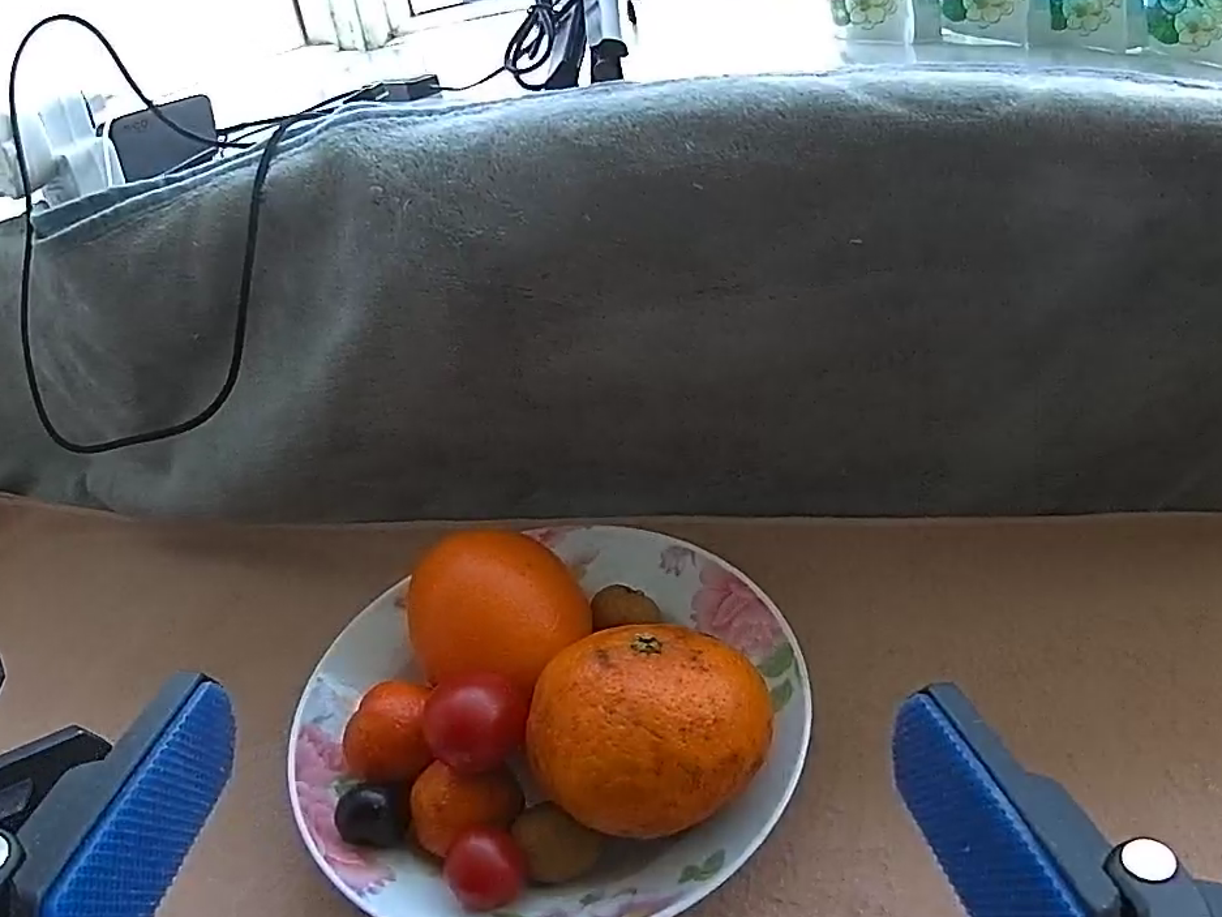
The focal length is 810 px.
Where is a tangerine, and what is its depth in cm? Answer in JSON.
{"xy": [651, 719], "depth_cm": 19.7}
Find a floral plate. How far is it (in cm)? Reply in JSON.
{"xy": [643, 885], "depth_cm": 20.6}
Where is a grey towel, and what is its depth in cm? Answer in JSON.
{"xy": [861, 290], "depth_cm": 25.6}
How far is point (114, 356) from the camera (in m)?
0.356
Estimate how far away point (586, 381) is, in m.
0.300
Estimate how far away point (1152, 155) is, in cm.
19.6
